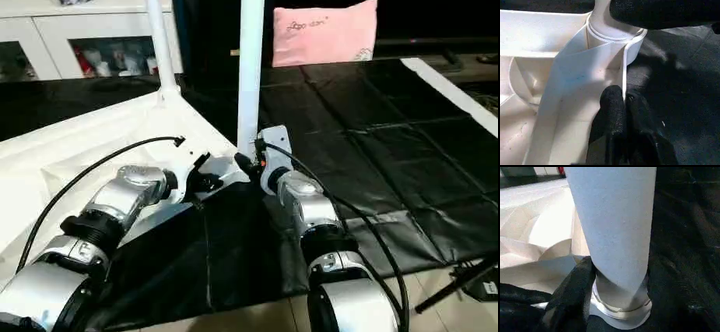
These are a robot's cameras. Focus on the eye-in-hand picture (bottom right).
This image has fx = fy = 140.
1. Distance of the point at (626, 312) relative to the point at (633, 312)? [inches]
Looks like 0.2in.
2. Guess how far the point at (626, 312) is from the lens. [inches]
4.2in from the camera.
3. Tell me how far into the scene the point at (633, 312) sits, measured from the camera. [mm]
Looks like 106mm.
